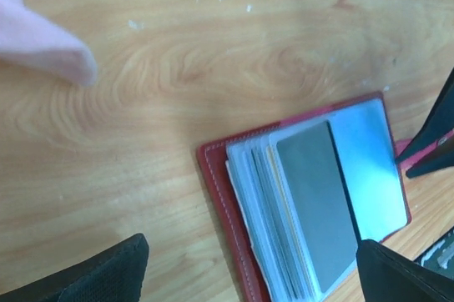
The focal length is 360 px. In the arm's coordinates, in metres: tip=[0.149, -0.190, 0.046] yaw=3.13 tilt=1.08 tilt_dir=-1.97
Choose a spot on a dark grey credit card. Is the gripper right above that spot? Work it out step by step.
Dark grey credit card: at (315, 204)
Spot straight below the gripper: (206, 241)
Offset right in the picture ~ 0.054 m
Offset up in the picture ~ 0.020 m
Picture right, in the arm's axes = (cos(yaw), sin(yaw)) = (cos(3.13), sin(3.13)) = (-1.000, 0.012)
Picture up, in the arm's axes = (-sin(yaw), cos(yaw)) = (-0.012, -1.000)
Move = offset right * picture right + offset up * picture up = 0.054 * (-1.000, 0.012) + 0.020 * (-0.012, -1.000) = (-0.054, -0.019) m
New position = tip + move = (0.149, -0.190) + (-0.054, -0.019) = (0.095, -0.209) m
Length of the move = sqrt((-0.054)**2 + (-0.019)**2) = 0.057 m
Lined up (within 0.02 m)? 0.057 >= 0.02, so no
